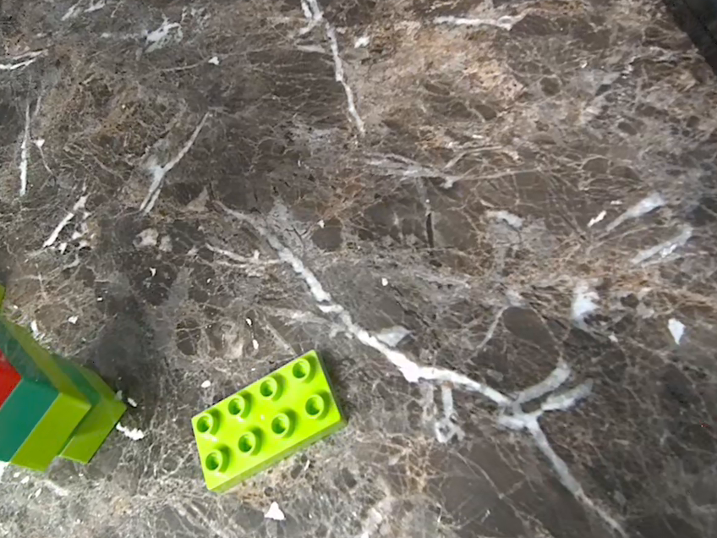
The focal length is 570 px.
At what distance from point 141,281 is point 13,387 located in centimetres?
11.1

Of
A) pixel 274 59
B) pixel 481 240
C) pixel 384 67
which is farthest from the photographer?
pixel 274 59

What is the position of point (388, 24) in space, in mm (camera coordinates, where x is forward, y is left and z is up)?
(327, -15, 130)

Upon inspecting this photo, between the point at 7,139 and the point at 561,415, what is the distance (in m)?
0.406

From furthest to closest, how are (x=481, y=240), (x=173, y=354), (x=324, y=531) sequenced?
1. (x=173, y=354)
2. (x=481, y=240)
3. (x=324, y=531)

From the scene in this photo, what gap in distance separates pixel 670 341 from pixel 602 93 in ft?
0.359

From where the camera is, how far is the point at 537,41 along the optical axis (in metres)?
0.291

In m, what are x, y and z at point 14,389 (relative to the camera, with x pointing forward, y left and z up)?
(0.198, 0.128, -0.042)

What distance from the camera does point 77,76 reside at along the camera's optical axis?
40.1cm

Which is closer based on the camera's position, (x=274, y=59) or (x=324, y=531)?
(x=324, y=531)

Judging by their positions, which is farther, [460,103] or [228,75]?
[228,75]

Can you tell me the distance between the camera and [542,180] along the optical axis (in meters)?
0.259

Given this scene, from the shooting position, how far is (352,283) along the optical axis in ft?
0.869

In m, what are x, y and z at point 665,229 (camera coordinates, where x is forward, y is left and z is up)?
(0.236, -0.117, 0.014)

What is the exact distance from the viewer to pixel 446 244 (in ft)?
0.851

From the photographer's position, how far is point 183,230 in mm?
308

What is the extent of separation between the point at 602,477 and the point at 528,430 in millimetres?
27

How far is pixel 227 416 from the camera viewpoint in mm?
244

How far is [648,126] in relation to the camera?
10.04 inches

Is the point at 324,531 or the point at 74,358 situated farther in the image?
the point at 74,358

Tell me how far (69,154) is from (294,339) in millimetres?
222

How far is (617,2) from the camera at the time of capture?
11.26 inches
